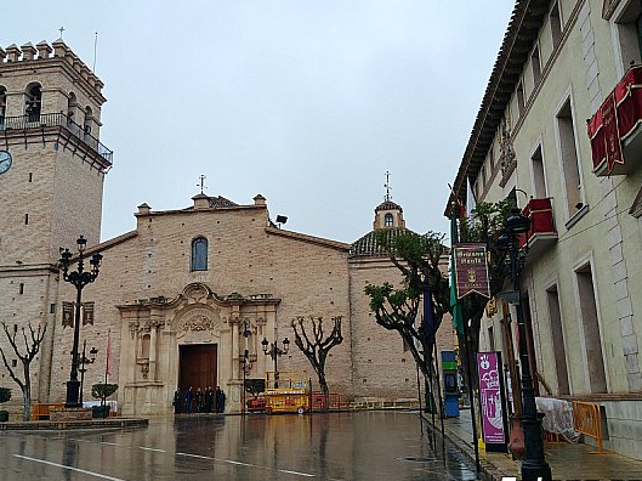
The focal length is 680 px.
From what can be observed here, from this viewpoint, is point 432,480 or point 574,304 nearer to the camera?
point 432,480

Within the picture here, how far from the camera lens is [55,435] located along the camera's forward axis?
726 inches

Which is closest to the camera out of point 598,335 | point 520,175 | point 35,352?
point 598,335

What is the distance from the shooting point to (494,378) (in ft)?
40.8

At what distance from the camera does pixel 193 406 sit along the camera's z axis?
37857mm

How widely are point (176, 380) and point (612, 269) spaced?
101 feet

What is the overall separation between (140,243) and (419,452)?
30.6 metres

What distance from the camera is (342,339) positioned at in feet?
124

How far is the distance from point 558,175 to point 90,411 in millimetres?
16391

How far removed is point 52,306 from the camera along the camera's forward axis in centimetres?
4023

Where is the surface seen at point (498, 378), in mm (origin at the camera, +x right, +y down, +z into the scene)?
(3167, 2462, 12395)

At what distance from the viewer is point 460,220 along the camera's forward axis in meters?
18.6

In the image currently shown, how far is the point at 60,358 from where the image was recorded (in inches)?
1572

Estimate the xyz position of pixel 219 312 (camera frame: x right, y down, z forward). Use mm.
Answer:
(-5956, 4211, 39695)

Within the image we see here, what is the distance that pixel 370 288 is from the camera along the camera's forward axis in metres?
26.9

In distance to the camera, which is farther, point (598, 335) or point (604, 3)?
point (598, 335)

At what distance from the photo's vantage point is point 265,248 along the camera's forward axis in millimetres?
40279

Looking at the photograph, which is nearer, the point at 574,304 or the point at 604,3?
the point at 604,3

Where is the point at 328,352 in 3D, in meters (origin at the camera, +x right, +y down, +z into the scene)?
(0.39, 6.21, 37.98)

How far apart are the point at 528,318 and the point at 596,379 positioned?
5.67 m

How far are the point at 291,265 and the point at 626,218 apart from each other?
29.0 m

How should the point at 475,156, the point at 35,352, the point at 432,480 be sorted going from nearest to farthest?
the point at 432,480
the point at 475,156
the point at 35,352

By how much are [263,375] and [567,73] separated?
2731 cm
